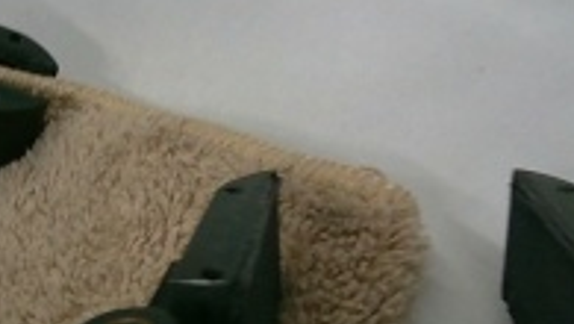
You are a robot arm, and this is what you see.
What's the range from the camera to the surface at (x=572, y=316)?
7.3 centimeters
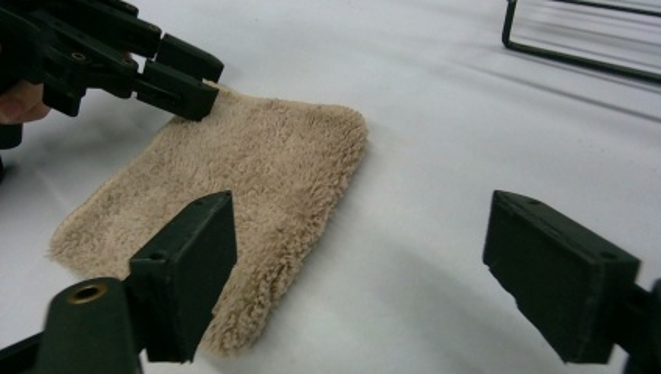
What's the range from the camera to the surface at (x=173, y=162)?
19.1 centimeters
